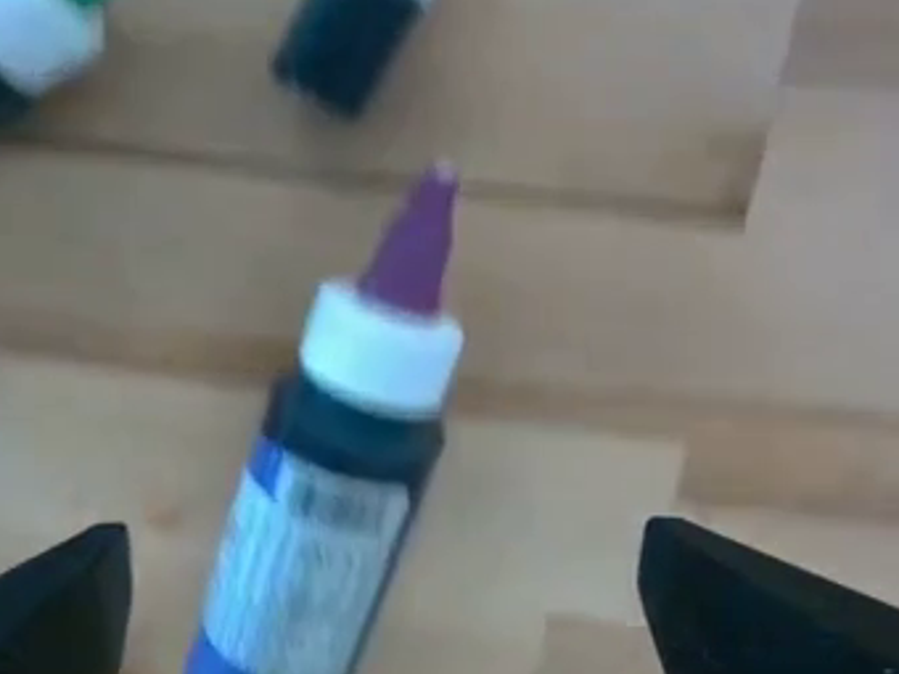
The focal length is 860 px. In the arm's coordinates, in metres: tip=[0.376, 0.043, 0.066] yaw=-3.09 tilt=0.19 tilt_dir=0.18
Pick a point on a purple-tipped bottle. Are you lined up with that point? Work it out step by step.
Purple-tipped bottle: pixel (323, 522)
Going straight down, the gripper lands at: (433, 428)
Offset right in the picture ≈ -0.019 m
Offset up in the picture ≈ -0.017 m
Picture right, in the arm's axes = (cos(yaw), sin(yaw)) = (cos(-3.09), sin(-3.09)) = (-0.999, -0.052)
Picture up, in the arm's axes = (-sin(yaw), cos(yaw)) = (0.052, -0.999)
Move = offset right × picture right + offset up × picture up = -0.019 × (-0.999, -0.052) + (-0.017) × (0.052, -0.999) = (0.018, 0.018) m
New position = tip + move = (0.376, 0.043) + (0.018, 0.018) = (0.394, 0.061) m
Distance to move = √(0.018² + 0.018²) = 0.025 m
Lined up (within 0.02 m)? 0.025 ≥ 0.02, so no
